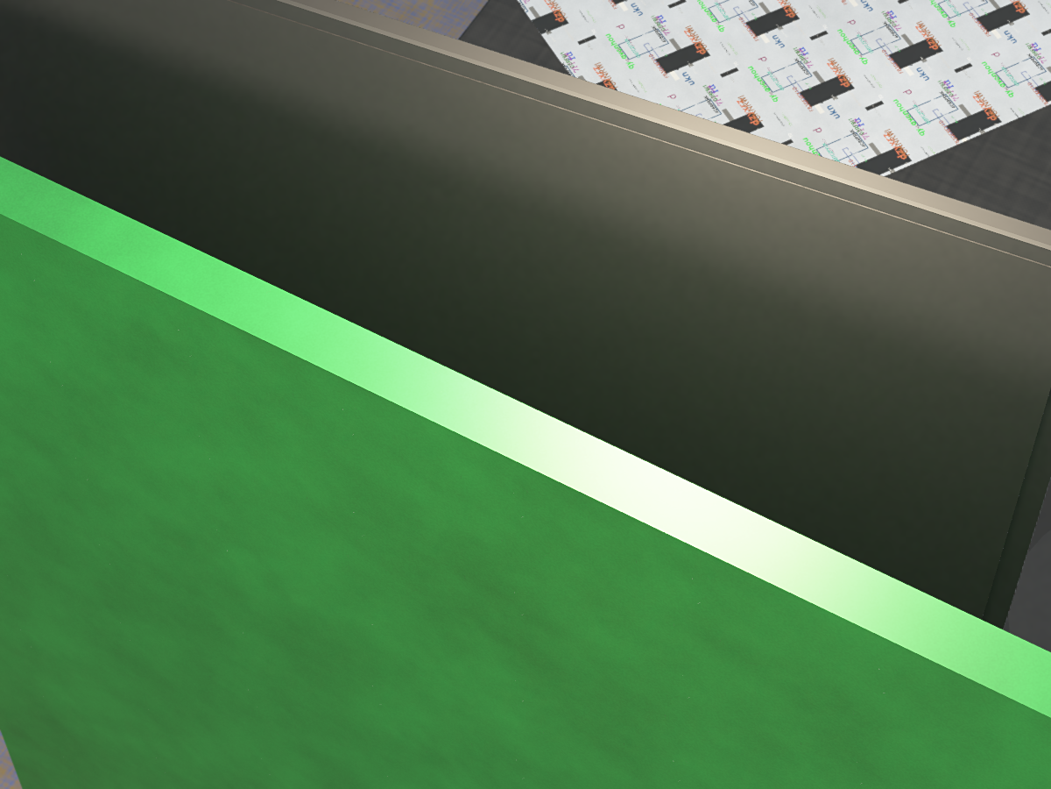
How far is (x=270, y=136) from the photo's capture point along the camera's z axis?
0.97 metres

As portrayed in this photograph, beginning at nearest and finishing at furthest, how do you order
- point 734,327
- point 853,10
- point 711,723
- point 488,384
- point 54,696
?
point 711,723, point 734,327, point 488,384, point 54,696, point 853,10

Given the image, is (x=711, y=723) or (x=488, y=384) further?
(x=488, y=384)

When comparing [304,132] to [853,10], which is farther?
[853,10]

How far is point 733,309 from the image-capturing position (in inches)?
36.78

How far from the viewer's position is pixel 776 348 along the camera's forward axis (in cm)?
94.2

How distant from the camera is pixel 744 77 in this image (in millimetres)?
1407

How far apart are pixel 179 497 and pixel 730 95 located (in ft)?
1.76

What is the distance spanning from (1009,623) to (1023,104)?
32.4 cm

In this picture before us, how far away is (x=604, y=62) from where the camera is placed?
4.635 ft

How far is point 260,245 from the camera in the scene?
102.9 cm

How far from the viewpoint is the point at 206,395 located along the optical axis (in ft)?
2.92

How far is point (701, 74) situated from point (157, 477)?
54.4 centimetres

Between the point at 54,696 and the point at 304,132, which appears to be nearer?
the point at 304,132

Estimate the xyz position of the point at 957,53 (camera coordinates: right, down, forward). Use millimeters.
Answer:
(237, -187, 1416)

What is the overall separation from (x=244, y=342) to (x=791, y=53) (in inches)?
25.27

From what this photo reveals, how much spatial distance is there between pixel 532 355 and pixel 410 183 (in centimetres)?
9.7

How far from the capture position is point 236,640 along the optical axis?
1.04 m

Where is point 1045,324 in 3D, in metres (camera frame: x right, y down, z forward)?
(0.175, -0.023, 0.869)

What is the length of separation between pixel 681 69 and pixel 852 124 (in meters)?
0.10

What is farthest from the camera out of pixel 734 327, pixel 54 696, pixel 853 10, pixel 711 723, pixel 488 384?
pixel 853 10

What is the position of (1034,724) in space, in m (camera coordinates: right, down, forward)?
(0.151, 0.098, 0.768)

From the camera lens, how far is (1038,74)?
1.41 meters
